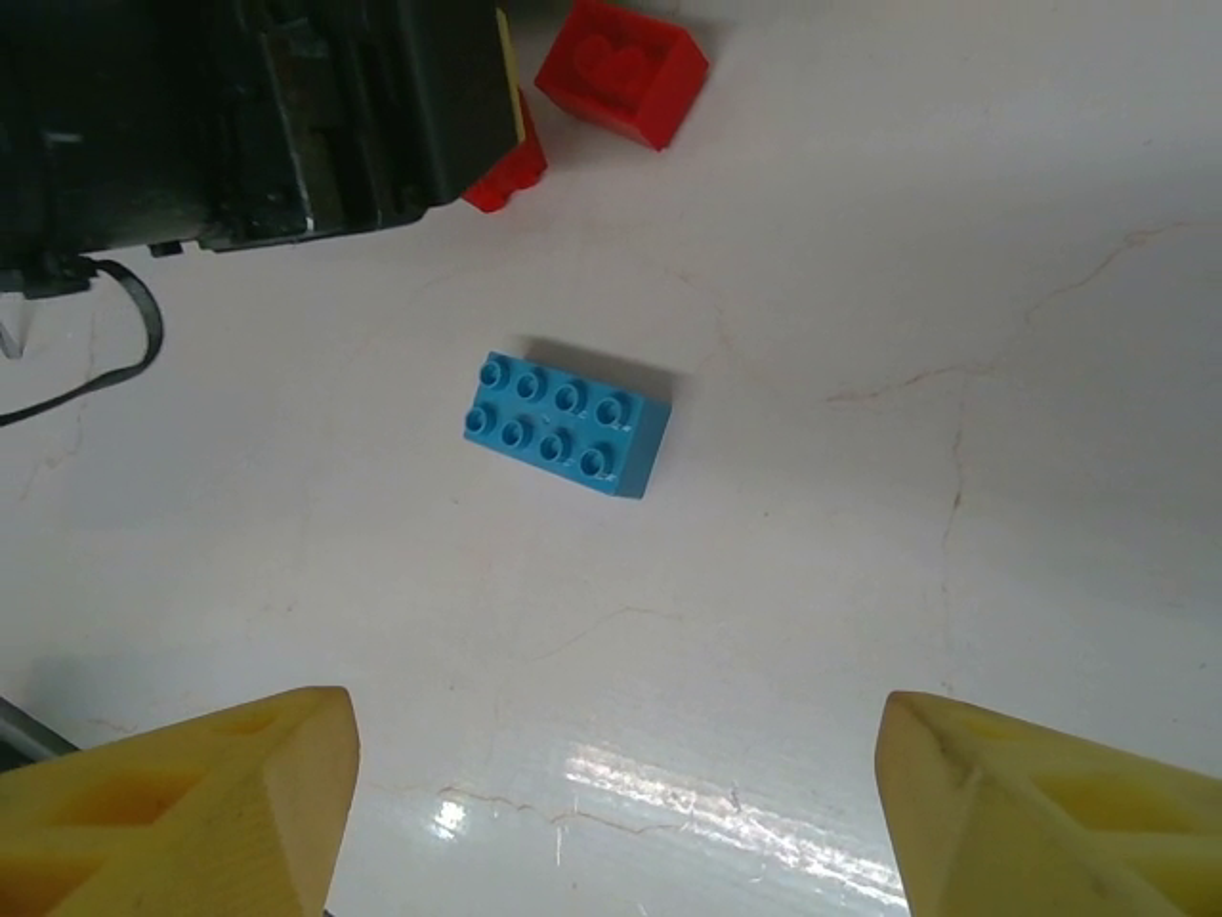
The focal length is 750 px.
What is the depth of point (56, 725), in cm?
40.7
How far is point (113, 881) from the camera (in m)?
0.054
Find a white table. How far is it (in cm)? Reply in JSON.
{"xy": [955, 287], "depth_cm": 20.1}
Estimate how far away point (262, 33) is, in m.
0.157
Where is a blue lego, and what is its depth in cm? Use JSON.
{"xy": [568, 423], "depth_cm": 23.6}
